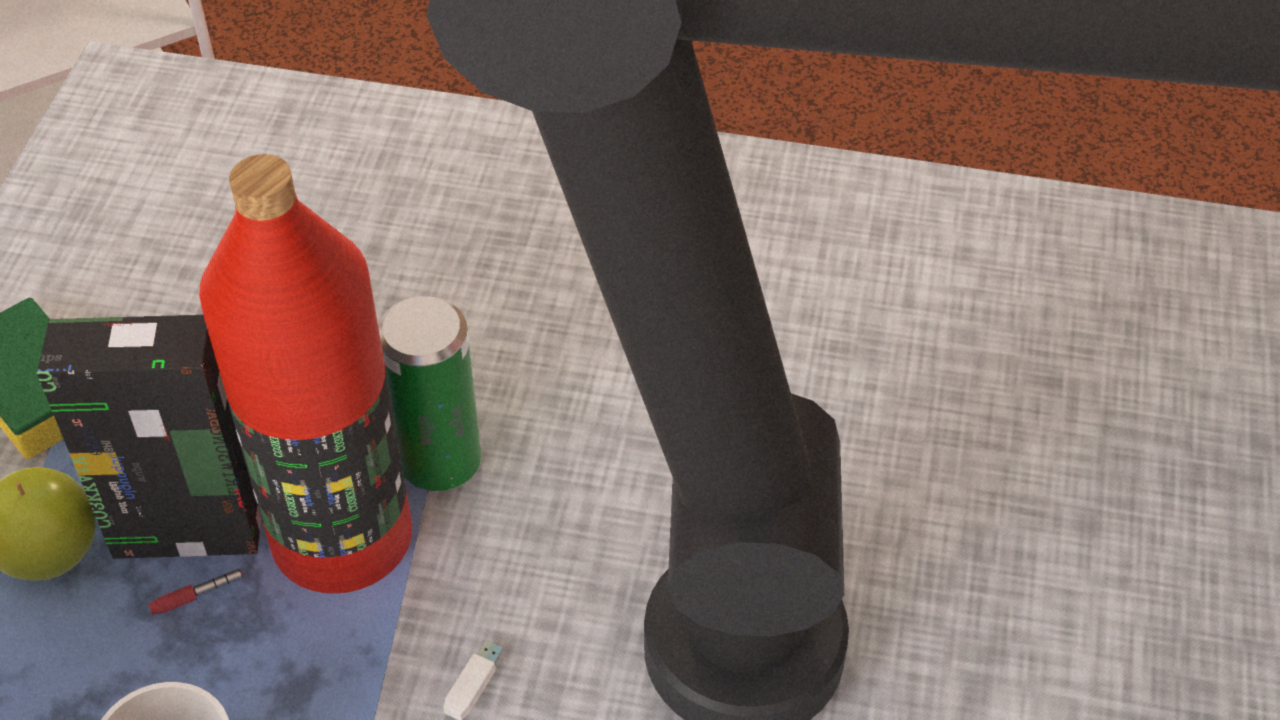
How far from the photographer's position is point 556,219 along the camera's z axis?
1288 mm

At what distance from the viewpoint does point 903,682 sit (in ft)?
3.44

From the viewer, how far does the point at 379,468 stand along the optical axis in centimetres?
102.1

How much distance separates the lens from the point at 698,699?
1005 millimetres

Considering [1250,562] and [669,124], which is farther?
[1250,562]

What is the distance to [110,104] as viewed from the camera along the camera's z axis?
1.36 meters

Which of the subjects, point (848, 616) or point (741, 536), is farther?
point (848, 616)

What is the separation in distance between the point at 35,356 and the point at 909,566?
22.67 inches

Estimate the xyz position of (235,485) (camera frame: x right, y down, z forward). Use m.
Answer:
(-0.236, 0.073, 1.047)

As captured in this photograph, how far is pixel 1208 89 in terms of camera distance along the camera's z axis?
2.26 metres

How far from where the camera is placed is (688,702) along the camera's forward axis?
3.316ft

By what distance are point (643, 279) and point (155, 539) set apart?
0.46m

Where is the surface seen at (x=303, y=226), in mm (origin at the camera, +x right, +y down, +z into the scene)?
(-168, -67, 894)

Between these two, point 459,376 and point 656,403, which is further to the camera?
point 459,376

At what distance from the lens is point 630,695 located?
104.4 centimetres

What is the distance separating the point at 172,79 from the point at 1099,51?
895mm

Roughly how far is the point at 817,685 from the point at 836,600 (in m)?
0.11
